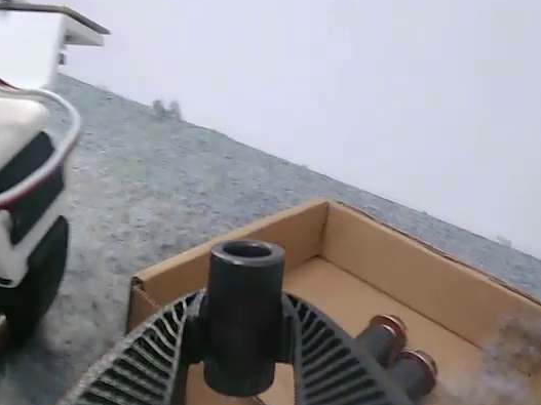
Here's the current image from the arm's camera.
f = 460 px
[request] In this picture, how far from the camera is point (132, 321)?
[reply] 183 mm.
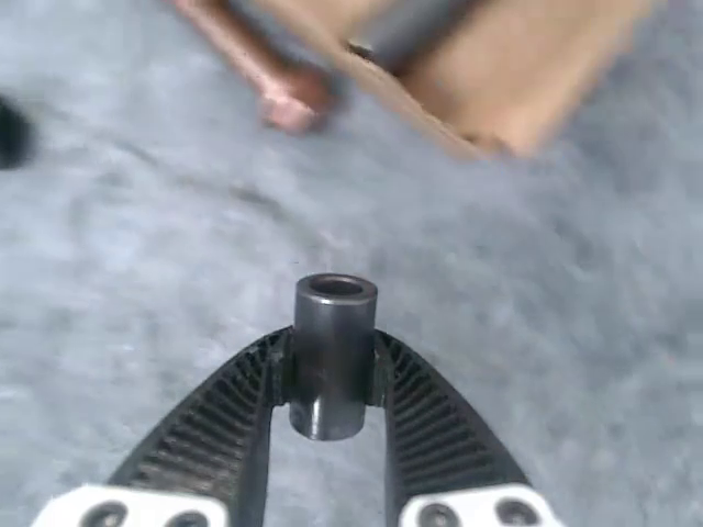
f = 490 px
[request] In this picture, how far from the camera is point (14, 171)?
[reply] 131 mm.
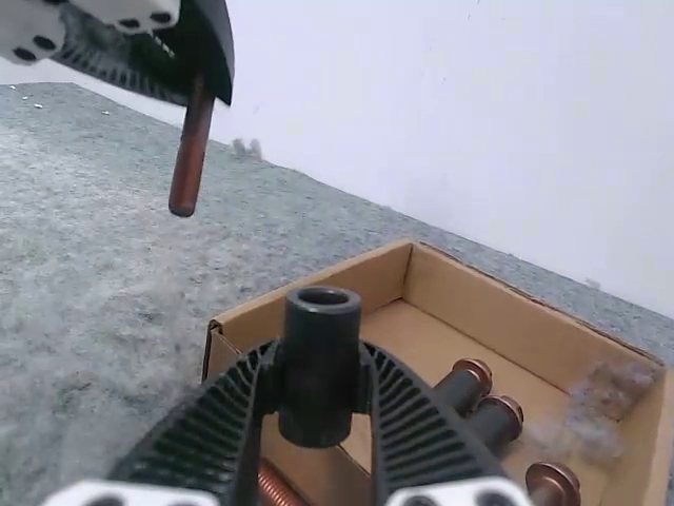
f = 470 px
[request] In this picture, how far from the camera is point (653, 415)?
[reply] 207 mm.
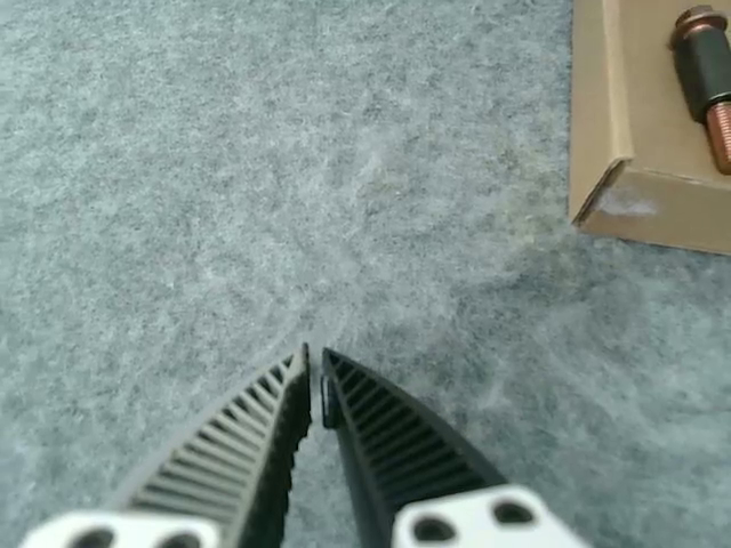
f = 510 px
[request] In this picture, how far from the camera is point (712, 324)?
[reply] 166 mm.
